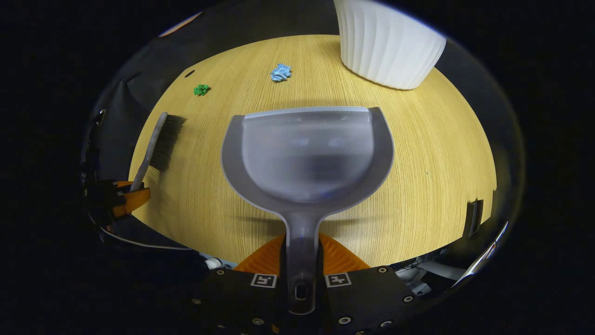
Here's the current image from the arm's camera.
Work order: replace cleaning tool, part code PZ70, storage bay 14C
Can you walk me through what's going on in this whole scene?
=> A grey dustpan is held by a gripper with orange fingers above a light wooden table. A brush is held at the left side, and a small green crumpled piece and a light blue crumpled piece lie on the table. A white ribbed container stands near the far edge.
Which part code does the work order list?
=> PZ70
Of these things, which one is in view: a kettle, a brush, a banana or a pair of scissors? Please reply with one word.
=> Brush
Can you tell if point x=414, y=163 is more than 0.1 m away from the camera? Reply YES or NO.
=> YES
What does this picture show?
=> It shows a wide-angle view of a wooden table where a gripper holds a grey dustpan, with a brush, two small crumpled scraps and a white ribbed container also in view.
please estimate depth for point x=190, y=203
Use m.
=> 0.208
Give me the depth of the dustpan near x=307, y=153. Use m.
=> 0.181
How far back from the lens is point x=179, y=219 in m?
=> 0.205
